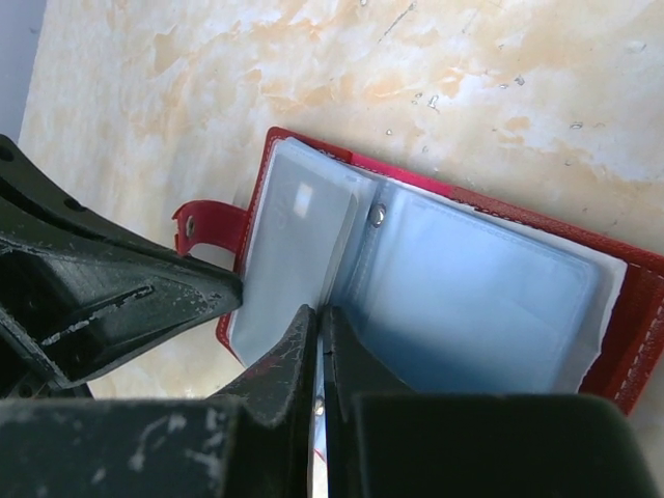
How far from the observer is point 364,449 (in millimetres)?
32

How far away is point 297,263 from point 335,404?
8.9 centimetres

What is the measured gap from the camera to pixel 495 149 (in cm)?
13.3

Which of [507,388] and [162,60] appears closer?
[507,388]

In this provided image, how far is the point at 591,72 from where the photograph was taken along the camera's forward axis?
0.382ft

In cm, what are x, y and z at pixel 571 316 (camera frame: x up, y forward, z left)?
(-1.4, 9.4, -5.1)

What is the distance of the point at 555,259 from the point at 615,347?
27 millimetres

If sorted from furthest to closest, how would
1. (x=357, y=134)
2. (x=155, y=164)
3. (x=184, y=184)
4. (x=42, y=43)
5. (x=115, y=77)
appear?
1. (x=42, y=43)
2. (x=115, y=77)
3. (x=155, y=164)
4. (x=184, y=184)
5. (x=357, y=134)

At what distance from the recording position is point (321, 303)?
14.7 centimetres

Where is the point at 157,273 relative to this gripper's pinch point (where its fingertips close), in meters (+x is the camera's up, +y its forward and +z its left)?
(0.012, 0.031, 0.067)

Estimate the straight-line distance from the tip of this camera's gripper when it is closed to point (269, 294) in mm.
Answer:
34

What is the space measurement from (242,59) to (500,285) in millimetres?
181

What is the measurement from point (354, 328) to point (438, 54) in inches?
3.71

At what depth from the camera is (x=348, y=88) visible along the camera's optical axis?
175 millimetres

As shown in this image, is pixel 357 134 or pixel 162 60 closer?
pixel 357 134

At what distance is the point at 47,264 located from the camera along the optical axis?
17.7cm

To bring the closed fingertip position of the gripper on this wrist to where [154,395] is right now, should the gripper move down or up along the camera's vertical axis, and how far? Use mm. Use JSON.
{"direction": "down", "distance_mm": 65}

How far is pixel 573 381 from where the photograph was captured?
9.7cm

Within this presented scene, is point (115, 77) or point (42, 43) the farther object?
point (42, 43)

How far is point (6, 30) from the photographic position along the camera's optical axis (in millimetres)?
513

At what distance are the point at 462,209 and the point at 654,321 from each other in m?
0.05

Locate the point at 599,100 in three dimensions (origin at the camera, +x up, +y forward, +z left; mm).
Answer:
(39, 115, -69)

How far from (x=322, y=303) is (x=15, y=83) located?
0.59m

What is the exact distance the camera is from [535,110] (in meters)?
0.13

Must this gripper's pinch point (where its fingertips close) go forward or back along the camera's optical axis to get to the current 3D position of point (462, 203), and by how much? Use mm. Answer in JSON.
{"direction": "back", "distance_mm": 21}

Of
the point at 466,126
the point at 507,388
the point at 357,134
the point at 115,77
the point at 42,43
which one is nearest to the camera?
the point at 507,388

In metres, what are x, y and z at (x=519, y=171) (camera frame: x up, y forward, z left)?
(0.022, 0.128, -0.054)
